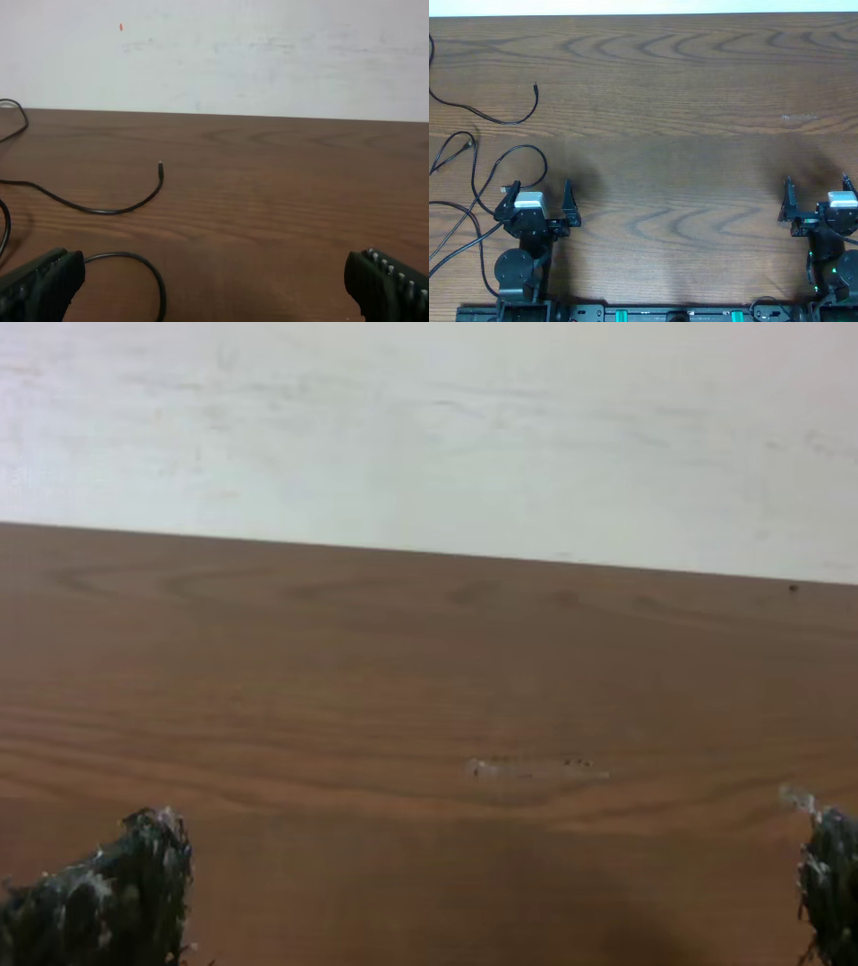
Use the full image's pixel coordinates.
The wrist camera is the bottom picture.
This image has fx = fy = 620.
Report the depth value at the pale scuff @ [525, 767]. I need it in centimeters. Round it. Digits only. 36
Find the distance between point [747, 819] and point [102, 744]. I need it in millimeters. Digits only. 363
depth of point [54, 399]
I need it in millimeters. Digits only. 572
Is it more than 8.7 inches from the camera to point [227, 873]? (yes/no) Yes.
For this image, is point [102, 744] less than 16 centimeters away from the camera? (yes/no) No.
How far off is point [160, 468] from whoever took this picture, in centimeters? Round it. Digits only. 60
